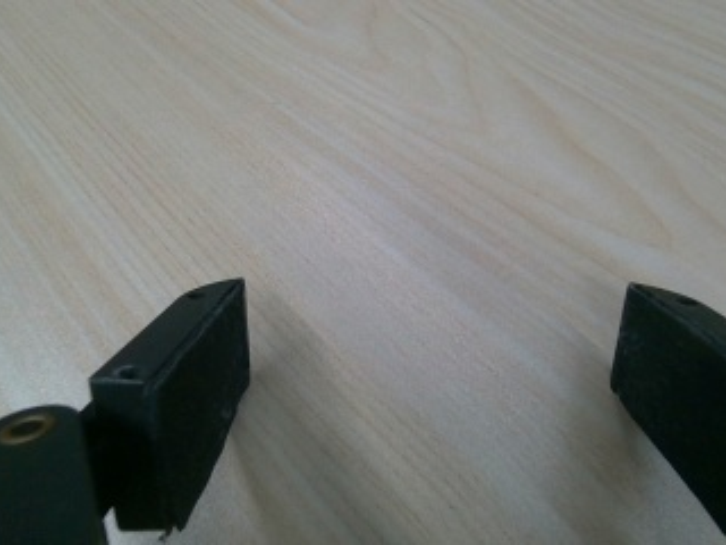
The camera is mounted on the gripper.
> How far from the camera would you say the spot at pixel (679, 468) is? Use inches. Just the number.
2.8
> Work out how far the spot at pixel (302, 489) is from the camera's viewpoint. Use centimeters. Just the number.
9.4
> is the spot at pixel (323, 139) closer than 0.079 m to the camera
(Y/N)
N
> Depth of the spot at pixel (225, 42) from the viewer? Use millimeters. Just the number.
158
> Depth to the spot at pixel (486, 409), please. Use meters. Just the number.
0.100
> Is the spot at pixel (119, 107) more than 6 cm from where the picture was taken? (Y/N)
Y
